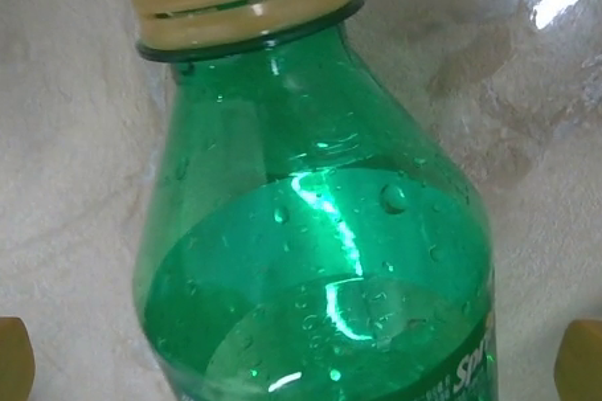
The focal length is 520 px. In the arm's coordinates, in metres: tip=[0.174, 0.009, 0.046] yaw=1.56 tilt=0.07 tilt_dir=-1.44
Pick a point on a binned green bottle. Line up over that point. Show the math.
Binned green bottle: pixel (347, 290)
Where the gripper would land: (305, 223)
Gap right in the picture ≈ 0.009 m
Gap up in the picture ≈ 0.022 m (measured in the arm's xy plane; from this camera angle, the point appears below the landing spot)
Picture right, in the arm's axes = (cos(yaw), sin(yaw)) = (cos(1.56), sin(1.56)) = (0.011, 1.000)
Picture up, in the arm's axes = (-sin(yaw), cos(yaw)) = (-1.000, 0.011)
Move = gap right × picture right + gap up × picture up = 0.009 × (0.011, 1.000) + 0.022 × (-1.000, 0.011) = (-0.022, 0.009) m
Target = tip + move = (0.174, 0.009) + (-0.022, 0.009) = (0.152, 0.018) m
Length of the move = √((-0.022)² + 0.009²) = 0.024 m
Lined up before moving (within 0.02 m)? 0.024 ≥ 0.02, so no
